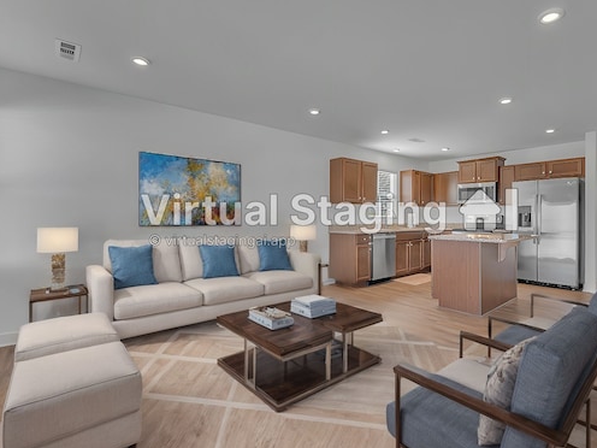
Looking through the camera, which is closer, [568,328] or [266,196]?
[568,328]

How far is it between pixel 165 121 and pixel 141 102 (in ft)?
0.99

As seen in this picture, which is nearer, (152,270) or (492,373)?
(492,373)

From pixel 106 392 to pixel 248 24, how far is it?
2.34 meters

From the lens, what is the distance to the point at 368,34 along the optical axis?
237 cm

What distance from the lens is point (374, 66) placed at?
2.89m

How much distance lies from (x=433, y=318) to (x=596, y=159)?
12.4 feet

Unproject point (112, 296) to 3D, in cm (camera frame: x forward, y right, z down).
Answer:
(315, -161, 64)

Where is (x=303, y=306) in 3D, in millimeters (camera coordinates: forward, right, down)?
(2739, 61, 667)

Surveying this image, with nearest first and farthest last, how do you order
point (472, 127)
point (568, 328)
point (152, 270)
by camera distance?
point (568, 328) → point (152, 270) → point (472, 127)

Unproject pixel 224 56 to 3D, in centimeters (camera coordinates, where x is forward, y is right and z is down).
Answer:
(282, -60, -140)

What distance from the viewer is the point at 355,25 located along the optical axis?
89.7 inches

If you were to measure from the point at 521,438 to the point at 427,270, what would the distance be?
245 inches

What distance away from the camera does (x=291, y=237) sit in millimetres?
5026

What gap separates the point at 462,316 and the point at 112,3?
430 centimetres

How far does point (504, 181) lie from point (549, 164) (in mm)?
784

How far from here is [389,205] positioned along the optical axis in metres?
6.98

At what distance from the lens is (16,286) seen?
3.45m

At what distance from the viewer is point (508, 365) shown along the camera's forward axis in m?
1.13

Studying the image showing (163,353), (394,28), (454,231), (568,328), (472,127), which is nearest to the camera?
(568,328)

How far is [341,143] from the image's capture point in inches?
235

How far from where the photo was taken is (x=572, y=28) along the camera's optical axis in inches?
83.0

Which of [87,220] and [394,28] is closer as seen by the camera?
[394,28]
